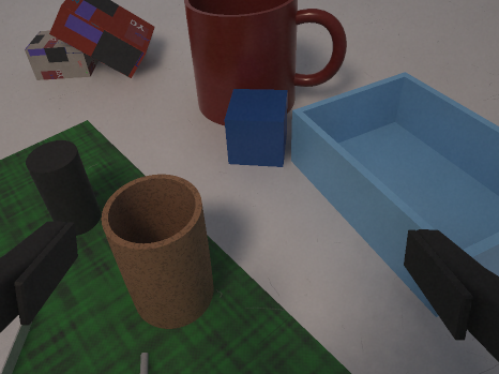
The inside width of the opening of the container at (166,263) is 39 mm.
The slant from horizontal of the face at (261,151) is 90 degrees.
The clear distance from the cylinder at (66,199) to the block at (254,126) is 93 mm.
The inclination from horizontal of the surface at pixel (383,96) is 90 degrees.
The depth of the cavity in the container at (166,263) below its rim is 56 mm.
